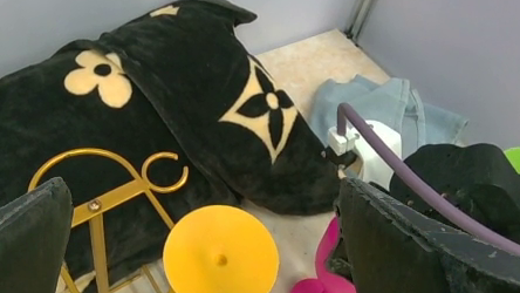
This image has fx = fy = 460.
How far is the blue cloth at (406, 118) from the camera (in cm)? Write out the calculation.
Real size ≈ 26.1 cm
Edge pixels: (313, 101), (463, 129)
Apparent size = √((463 - 313)² + (129 - 101)²) = 153 px
Distance = focal length × real size / apparent size = 460 × 26.1 / 153 = 78.5 cm
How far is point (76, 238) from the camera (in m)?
0.501
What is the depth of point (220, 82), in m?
0.604
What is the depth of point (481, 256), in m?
0.084
